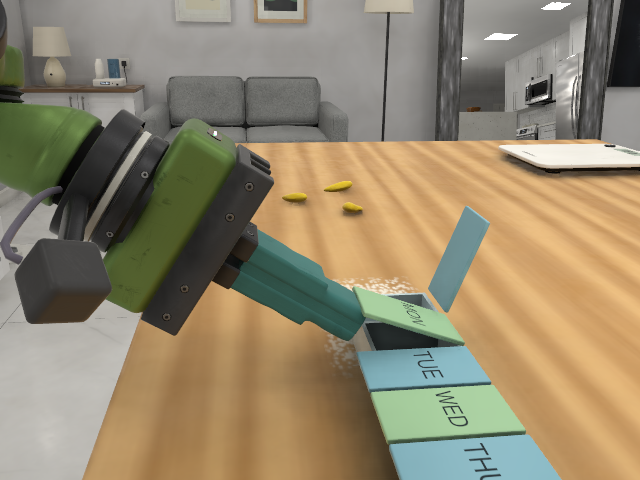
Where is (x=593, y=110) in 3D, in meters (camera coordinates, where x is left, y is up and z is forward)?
(-2.305, 1.091, 4.912)

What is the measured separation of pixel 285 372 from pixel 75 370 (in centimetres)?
188.4

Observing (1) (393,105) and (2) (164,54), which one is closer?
(2) (164,54)

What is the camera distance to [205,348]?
0.375m

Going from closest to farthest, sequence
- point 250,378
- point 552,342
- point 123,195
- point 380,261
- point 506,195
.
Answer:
1. point 123,195
2. point 250,378
3. point 552,342
4. point 380,261
5. point 506,195

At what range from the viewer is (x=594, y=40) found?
15.711 ft

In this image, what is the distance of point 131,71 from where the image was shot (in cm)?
460.4

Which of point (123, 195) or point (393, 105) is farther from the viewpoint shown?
point (393, 105)

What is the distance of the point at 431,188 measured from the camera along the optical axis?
784mm

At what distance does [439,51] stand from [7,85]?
4.750 metres

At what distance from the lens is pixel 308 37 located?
15.390 feet

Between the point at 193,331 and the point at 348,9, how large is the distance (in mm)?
4681

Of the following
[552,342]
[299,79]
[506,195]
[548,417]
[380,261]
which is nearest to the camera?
[548,417]

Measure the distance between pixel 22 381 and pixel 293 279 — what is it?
1953mm

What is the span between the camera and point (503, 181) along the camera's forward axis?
827mm

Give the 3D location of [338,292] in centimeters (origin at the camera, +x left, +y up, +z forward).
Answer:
(-1.0, -2.9, 32.0)

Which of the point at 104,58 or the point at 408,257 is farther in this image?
the point at 104,58

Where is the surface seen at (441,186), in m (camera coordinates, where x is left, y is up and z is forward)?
(-0.166, 0.073, 0.795)

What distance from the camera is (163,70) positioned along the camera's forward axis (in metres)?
4.632

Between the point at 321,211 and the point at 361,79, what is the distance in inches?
172.87

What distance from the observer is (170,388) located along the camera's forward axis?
332 mm

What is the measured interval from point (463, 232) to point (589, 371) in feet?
0.369

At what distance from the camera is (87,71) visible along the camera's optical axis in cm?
456.3
